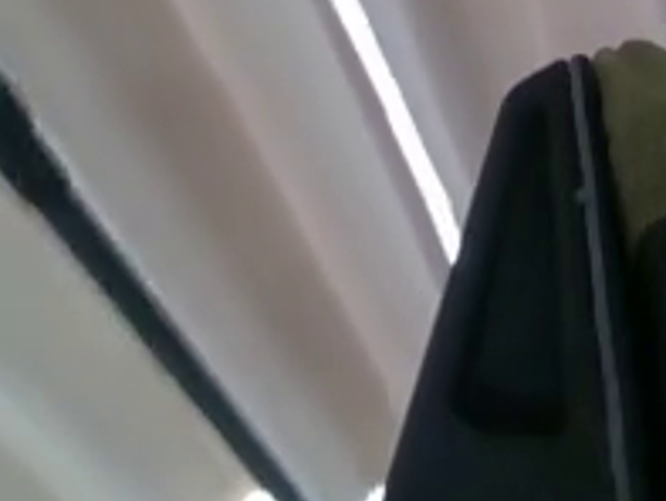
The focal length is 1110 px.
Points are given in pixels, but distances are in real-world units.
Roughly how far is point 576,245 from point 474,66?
724 mm

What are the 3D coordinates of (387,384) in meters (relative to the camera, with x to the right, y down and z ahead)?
(0.058, 0.132, 1.153)

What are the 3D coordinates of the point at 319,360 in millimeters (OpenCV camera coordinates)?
(-9, 101, 1091)

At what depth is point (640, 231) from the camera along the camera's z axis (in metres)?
0.09

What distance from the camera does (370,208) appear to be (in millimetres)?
897

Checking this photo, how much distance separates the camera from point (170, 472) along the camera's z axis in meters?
1.22

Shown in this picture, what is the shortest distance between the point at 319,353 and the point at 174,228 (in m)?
0.24

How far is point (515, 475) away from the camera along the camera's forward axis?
77 mm

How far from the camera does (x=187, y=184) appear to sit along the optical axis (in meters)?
0.89

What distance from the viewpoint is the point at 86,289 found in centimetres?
98.7

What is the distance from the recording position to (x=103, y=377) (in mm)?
1074

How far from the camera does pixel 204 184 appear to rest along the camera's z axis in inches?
35.35

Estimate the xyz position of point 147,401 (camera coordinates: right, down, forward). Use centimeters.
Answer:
(-17.1, 13.9, 112.6)

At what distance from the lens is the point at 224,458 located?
4.104 ft

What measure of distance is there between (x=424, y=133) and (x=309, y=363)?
332 mm

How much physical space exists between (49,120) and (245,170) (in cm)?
18.0

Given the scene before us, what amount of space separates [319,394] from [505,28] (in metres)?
0.47
